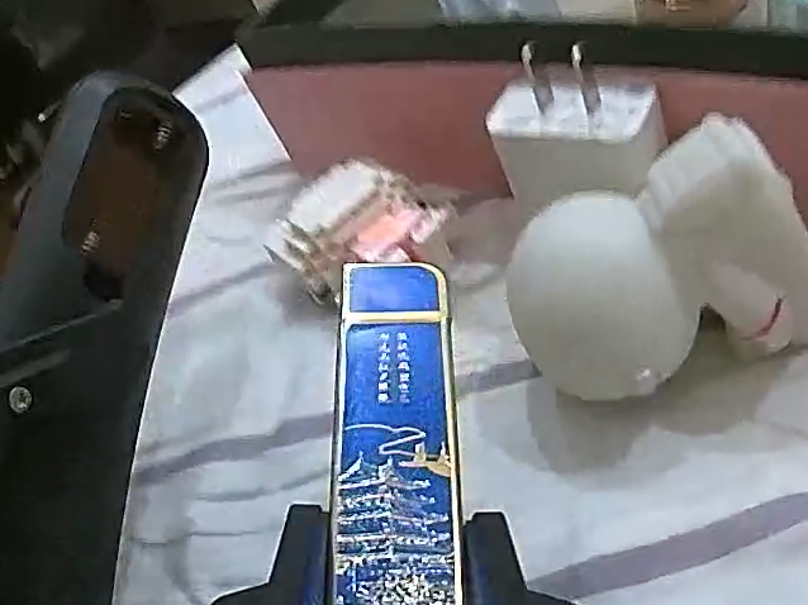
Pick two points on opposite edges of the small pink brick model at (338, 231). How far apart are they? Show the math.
True size ≈ 4.8 cm
Opposite edges: (271, 252), (431, 203)
Size in pixels = √((431 - 271)² + (252 - 203)²) = 167 px
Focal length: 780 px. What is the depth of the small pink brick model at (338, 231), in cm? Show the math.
Depth = focal length × true size / size in pixels = 780 × 4.8 / 167 = 22.4 cm
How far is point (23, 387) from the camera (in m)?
0.145
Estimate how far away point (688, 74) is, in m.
0.161
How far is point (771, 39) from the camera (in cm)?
14.5
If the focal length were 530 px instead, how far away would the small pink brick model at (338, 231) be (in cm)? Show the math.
Depth = focal length × true size / size in pixels = 530 × 4.8 / 167 = 15.2 cm
